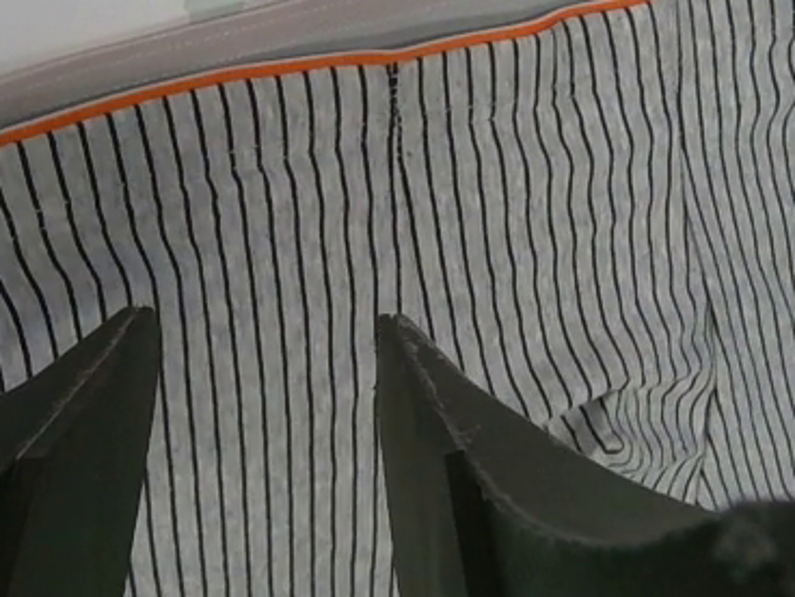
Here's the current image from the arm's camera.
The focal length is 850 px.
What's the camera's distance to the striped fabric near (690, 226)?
Approximately 255 millimetres.
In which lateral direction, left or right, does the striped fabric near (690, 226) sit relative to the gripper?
Right, that's it.
